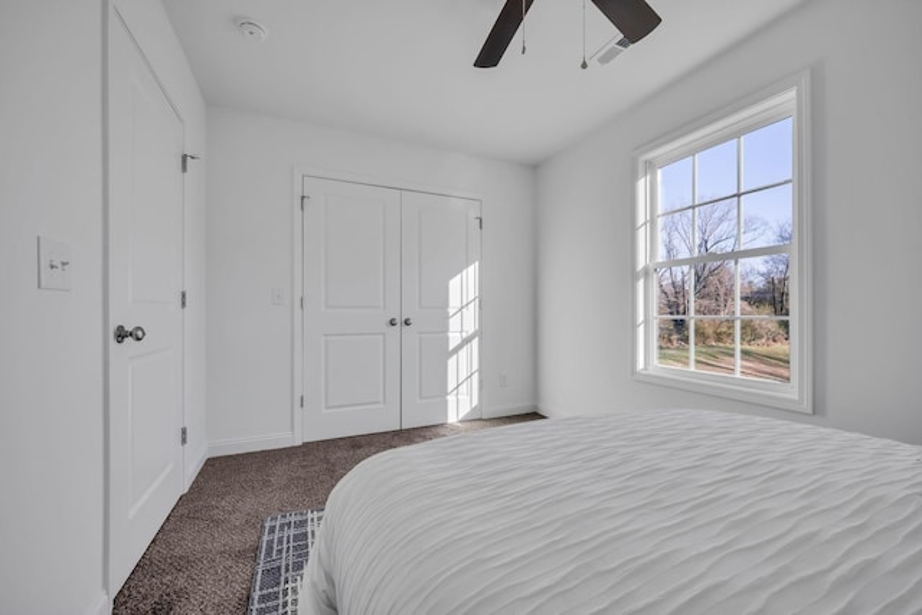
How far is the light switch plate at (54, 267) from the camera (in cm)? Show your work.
Endpoints: (53, 239), (53, 290)
Physical size ~ 13.3 cm
Size in pixels = 290 - 239 = 51 px
Focal length ~ 420 px
Depth = focal length * physical size / size in pixels = 420 * 13.3 / 51 = 109.5 cm
